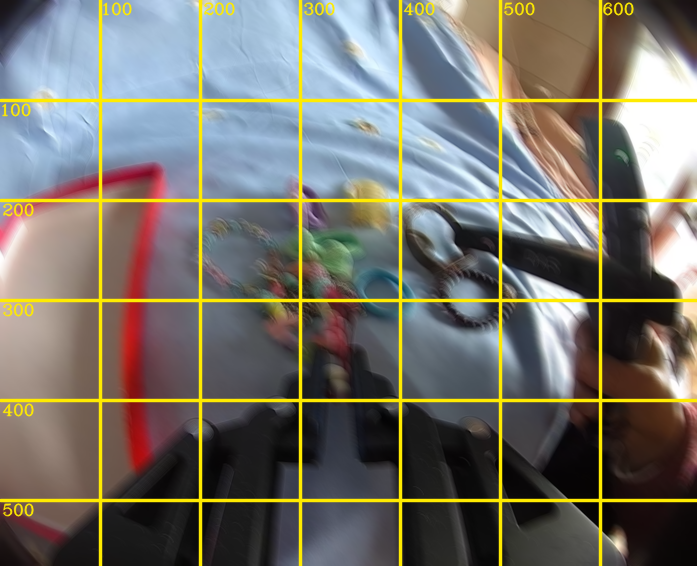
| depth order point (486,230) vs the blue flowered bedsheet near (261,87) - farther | the blue flowered bedsheet near (261,87) |
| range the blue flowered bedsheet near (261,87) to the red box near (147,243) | 13.6 in |
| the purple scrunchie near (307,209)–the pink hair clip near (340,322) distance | 4.0 in |
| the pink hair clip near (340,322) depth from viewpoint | 4.9 in |
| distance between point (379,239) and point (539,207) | 17.2 in |
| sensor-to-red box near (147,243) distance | 6.1 in |
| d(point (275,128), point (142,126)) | 8.0 in |
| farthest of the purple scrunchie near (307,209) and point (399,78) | point (399,78) |
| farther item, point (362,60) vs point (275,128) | point (362,60) |
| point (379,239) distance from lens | 8.1 in |
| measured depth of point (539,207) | 15.9 in |
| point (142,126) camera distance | 10.0 in |
